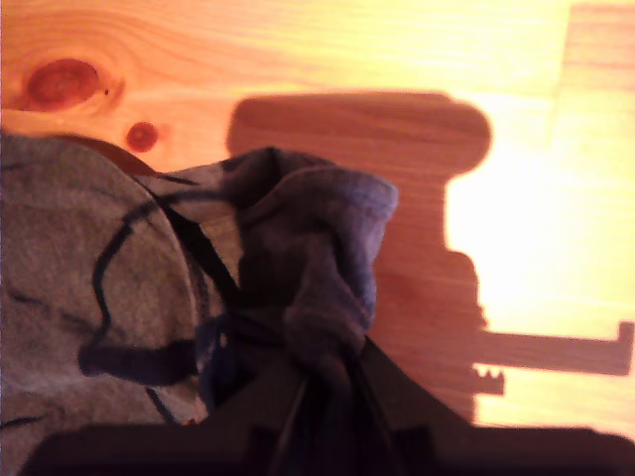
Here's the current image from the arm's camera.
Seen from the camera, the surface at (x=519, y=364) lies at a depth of 6 in.
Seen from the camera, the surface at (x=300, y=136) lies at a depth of 7 in.
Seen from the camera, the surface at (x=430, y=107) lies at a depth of 6 in.
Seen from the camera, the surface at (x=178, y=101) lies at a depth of 7 in.
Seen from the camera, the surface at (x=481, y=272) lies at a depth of 6 in.
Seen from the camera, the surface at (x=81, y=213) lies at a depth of 8 in.
